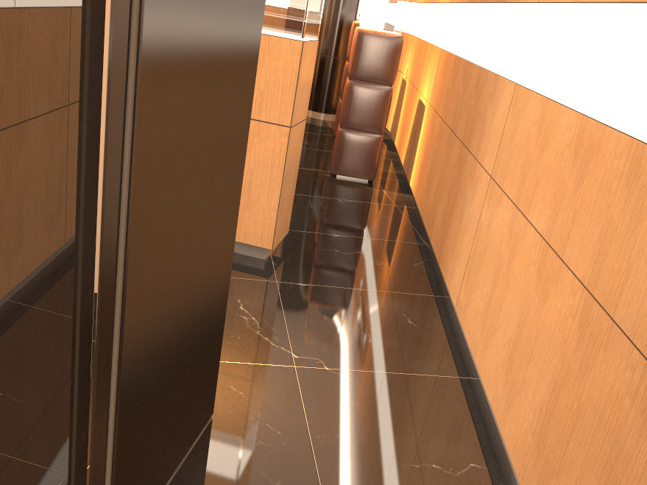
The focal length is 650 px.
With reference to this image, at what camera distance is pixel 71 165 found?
0.58 metres

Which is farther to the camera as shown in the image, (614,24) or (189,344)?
(614,24)

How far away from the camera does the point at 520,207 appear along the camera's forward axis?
3.08 metres

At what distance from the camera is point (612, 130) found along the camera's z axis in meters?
2.26

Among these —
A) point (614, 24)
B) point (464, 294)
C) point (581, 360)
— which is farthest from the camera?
point (464, 294)

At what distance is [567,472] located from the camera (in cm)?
214

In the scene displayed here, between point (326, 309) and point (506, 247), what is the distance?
3.88 ft

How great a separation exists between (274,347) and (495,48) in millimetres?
2317

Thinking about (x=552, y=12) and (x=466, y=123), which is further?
(x=466, y=123)

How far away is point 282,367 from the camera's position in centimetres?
320

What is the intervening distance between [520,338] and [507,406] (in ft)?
0.97

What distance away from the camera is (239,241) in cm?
439

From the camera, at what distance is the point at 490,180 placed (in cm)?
368

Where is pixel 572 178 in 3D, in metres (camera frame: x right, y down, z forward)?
(0.95, -0.24, 2.53)

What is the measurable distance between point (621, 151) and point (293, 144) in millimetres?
2398

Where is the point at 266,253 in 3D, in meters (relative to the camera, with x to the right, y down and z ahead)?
(-0.39, 0.08, 4.44)

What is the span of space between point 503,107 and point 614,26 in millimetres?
1268

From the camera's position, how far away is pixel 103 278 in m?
0.72

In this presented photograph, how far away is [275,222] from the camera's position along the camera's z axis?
4.29 metres

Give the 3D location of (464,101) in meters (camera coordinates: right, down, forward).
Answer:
(1.01, -1.01, 4.72)

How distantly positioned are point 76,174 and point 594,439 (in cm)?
187

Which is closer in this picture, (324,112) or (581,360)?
(581,360)

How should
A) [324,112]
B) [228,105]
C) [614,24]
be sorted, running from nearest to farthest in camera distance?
[228,105], [614,24], [324,112]
